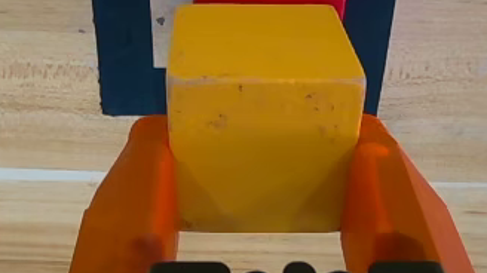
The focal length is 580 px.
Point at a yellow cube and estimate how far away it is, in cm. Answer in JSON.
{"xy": [265, 76], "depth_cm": 12.0}
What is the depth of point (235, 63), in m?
0.125
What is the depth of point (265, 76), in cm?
12.0
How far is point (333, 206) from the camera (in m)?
0.137
